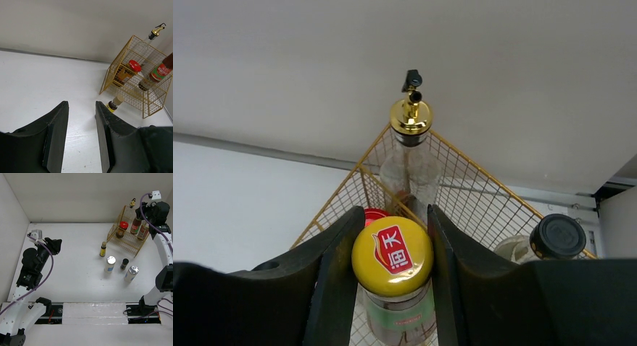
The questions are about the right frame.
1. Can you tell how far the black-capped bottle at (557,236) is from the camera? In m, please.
0.190 m.
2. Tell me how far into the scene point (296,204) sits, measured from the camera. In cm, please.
52.7 cm.
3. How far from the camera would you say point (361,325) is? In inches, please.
16.4 in.
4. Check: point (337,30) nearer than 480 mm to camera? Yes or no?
Yes.
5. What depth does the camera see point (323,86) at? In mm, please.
431 mm.
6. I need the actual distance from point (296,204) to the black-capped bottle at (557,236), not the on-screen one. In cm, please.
45.4 cm.
